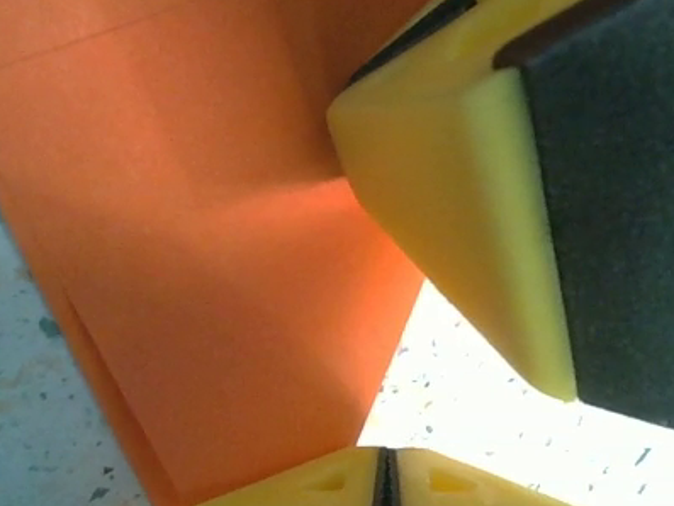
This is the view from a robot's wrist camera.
1. How far is the paper located at 175,168 from where the picture was taken?
about 3.1 in
2. Could you tell me how far apart the paper located at 175,168 and pixel 50,199 really are?
about 0.6 in
3. I need to know if pixel 150,82 is closer than 6 in to the camera. Return a boolean.
true
